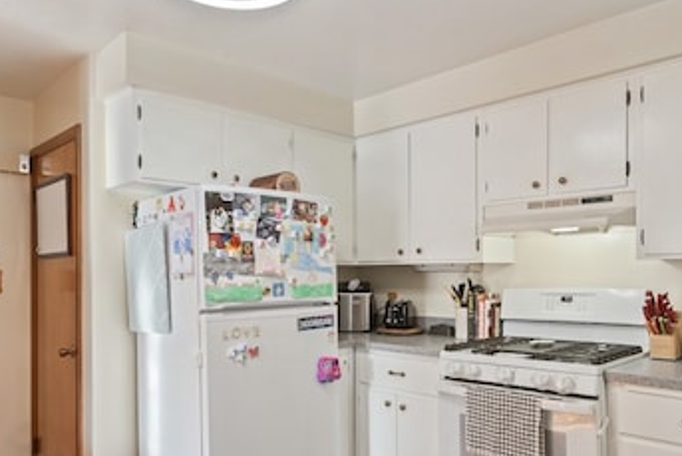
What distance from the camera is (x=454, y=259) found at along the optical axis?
10.4 feet

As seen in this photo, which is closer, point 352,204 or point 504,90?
point 504,90

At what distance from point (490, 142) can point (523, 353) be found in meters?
1.15

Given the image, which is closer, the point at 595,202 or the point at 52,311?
the point at 595,202

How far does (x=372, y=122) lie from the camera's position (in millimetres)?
3657

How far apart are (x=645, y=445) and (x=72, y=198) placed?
291cm

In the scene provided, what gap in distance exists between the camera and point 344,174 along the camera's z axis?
370 centimetres

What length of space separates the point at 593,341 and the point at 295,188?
1.69 m

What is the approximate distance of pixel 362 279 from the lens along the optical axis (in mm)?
4034

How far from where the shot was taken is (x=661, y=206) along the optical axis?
95.7 inches

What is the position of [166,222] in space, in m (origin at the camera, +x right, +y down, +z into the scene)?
(-0.80, -0.02, 2.70)

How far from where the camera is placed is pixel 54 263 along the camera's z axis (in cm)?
330

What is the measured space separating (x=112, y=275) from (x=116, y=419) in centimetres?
73

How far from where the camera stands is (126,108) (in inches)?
113

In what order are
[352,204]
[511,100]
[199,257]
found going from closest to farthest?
[199,257]
[511,100]
[352,204]

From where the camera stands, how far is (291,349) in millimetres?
2731

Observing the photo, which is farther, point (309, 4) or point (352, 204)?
point (352, 204)

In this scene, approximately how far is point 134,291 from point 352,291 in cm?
134

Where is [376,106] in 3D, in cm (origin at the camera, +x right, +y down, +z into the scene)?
(23, -73, 365)

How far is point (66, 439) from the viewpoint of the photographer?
3.06 metres

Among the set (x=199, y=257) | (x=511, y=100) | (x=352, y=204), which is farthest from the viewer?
(x=352, y=204)

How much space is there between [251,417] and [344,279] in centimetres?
165

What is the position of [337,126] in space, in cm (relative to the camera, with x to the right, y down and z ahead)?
(-2, -62, 367)
